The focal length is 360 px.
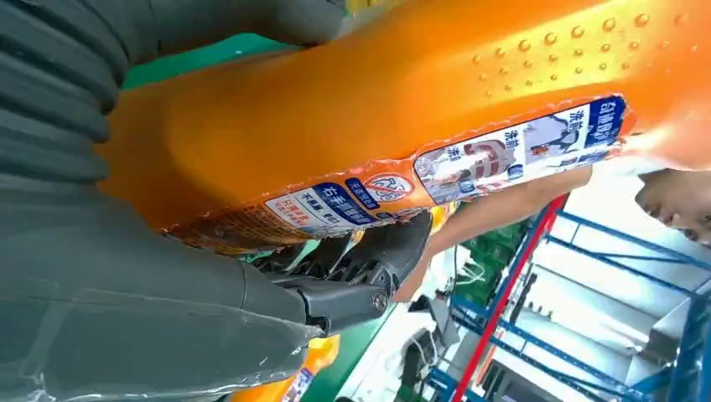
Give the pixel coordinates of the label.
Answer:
(378, 193)

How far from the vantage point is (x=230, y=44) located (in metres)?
0.280

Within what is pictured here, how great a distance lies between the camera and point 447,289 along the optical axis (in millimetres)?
900
